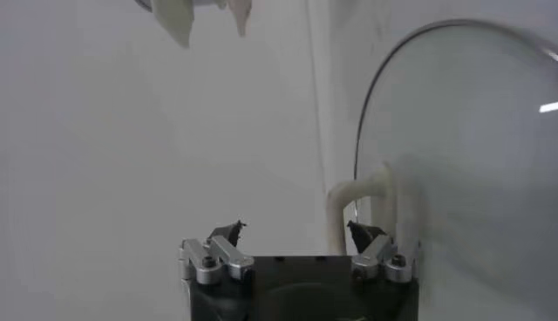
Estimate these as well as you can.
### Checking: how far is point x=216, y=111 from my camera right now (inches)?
21.2 inches.

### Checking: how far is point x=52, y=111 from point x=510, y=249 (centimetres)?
64.4 centimetres.

